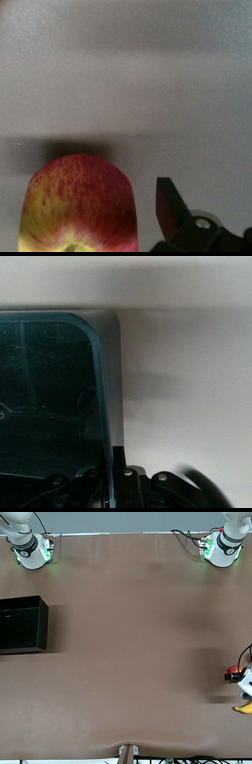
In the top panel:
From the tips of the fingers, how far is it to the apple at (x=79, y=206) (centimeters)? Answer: 3.6
